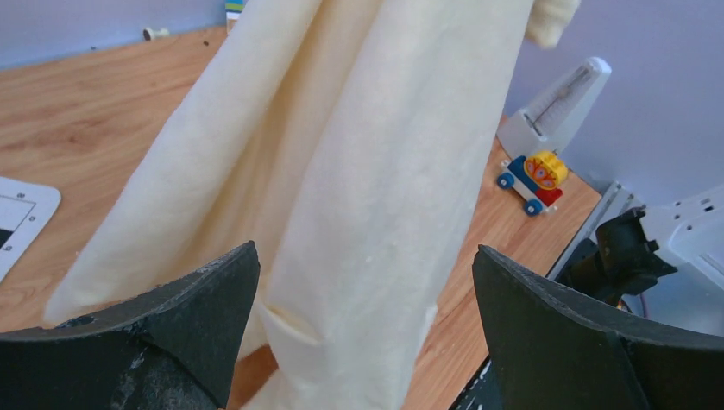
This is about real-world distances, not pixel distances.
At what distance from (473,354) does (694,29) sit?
611 mm

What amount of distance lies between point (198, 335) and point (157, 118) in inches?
20.81

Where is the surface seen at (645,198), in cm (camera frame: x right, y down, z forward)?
(57.1, -1.4, 73.1)

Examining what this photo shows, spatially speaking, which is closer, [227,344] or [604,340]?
[604,340]

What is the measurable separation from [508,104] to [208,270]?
849 millimetres

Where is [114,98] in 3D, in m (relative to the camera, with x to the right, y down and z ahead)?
(-0.352, -0.151, 0.533)

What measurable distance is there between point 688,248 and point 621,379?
48.5 centimetres

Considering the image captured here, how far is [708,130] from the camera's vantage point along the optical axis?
2.023 feet

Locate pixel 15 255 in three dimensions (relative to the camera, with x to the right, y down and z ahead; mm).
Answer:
(-357, 52, 387)

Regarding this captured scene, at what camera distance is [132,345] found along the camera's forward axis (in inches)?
2.70

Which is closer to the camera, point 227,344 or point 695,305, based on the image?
point 227,344

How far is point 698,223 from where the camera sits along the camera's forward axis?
0.402 metres

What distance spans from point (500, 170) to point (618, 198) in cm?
26.6

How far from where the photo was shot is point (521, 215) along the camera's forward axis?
62.4 centimetres

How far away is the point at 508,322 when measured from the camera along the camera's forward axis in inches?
4.34

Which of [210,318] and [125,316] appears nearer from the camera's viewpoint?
[125,316]

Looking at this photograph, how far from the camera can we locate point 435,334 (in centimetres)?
46.3

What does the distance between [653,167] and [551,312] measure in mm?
805

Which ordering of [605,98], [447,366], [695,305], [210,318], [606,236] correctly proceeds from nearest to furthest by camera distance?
1. [210,318]
2. [447,366]
3. [606,236]
4. [695,305]
5. [605,98]

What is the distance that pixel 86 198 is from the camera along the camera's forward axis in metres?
0.441

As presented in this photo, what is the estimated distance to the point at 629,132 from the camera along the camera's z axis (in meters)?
0.698

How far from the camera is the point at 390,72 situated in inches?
7.59

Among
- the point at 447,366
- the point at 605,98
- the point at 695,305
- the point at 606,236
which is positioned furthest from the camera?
the point at 605,98
